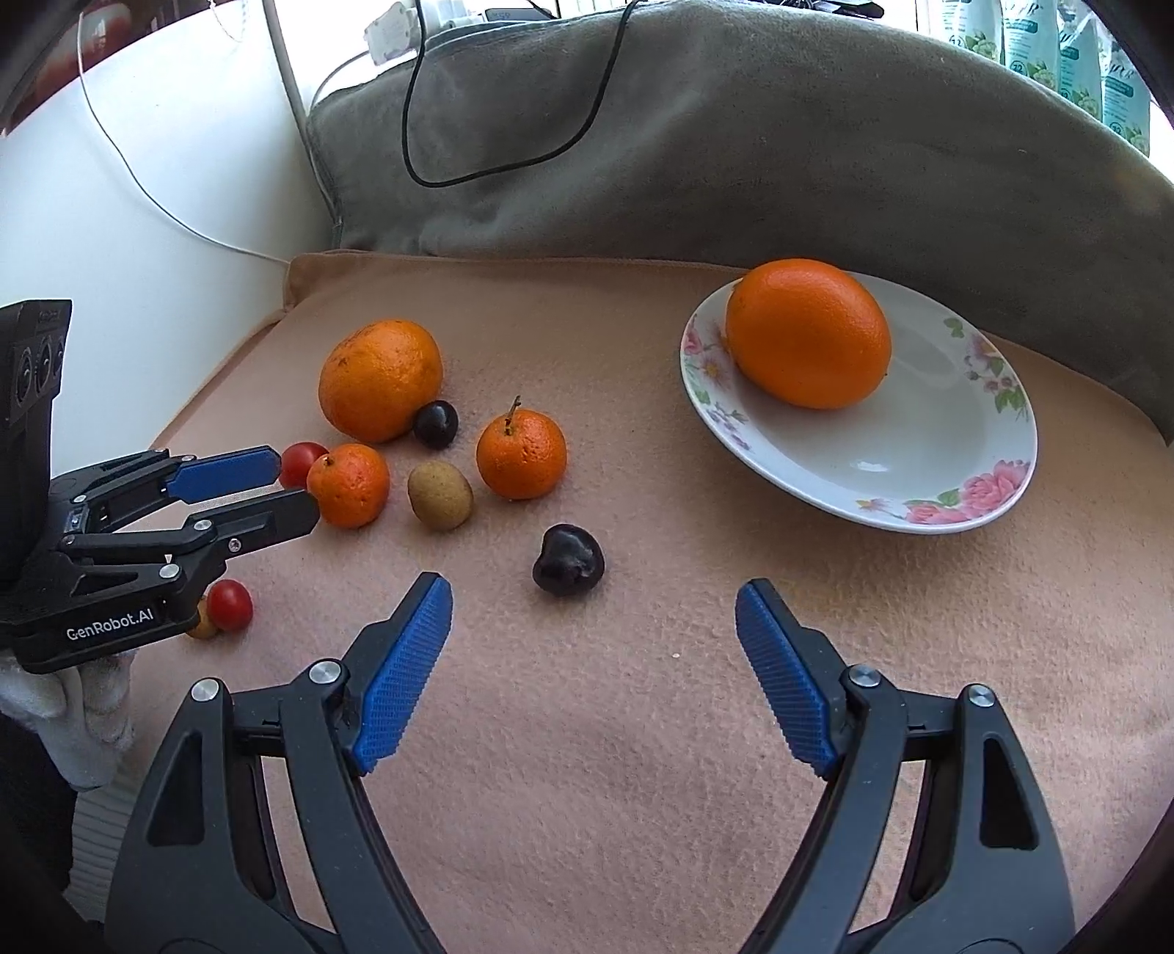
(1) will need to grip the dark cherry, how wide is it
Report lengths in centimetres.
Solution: 2.3
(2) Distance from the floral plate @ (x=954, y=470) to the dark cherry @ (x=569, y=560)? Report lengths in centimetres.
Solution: 16.3
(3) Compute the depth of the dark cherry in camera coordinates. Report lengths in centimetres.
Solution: 14.8
